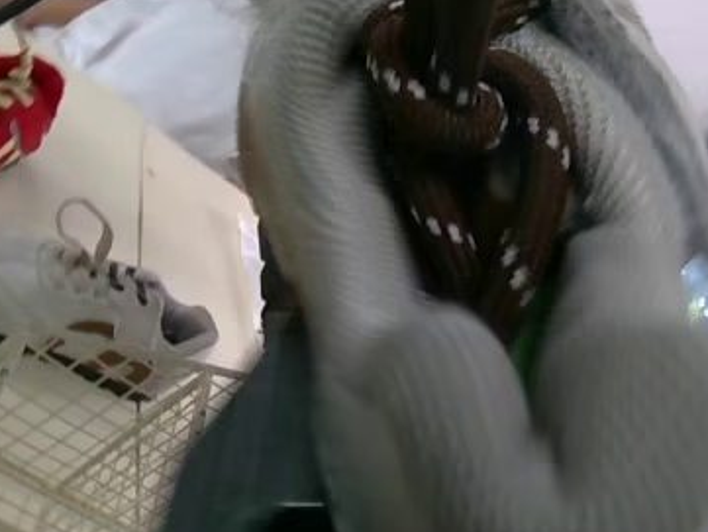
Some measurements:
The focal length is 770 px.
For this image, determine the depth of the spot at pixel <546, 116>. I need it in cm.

7.0

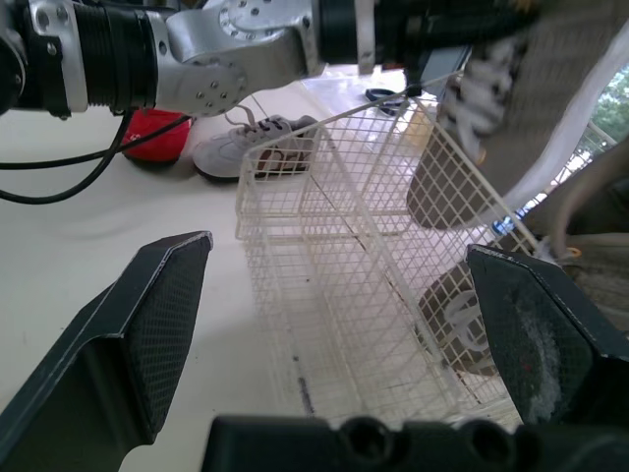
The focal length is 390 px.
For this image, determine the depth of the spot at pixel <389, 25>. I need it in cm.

22.3

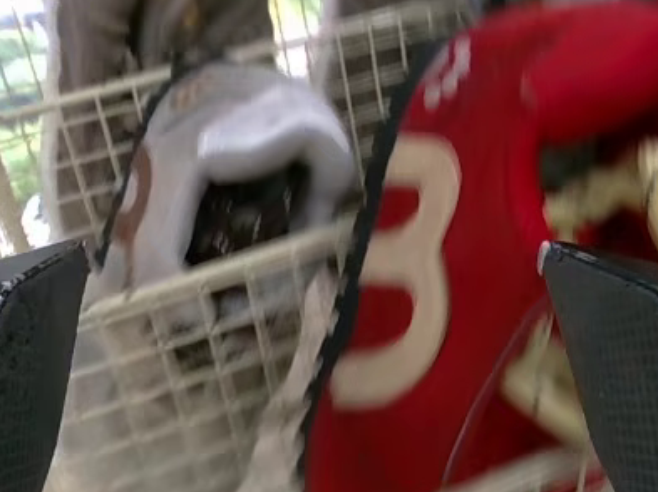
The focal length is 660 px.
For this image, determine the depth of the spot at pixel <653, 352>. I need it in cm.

8.0

